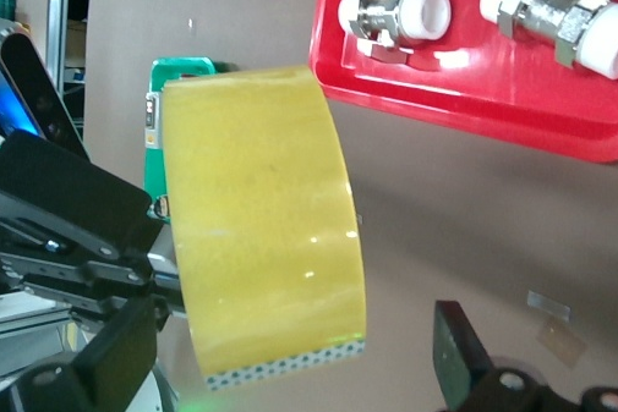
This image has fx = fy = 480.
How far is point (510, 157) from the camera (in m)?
0.364
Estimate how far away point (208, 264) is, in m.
0.164
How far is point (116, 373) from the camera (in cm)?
12.2
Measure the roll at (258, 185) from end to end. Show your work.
Actual size ≈ 12.3 cm
Edges: (240, 72), (288, 372)
Size in pixels = √((288 − 240)² + (372 − 72)²) = 304 px
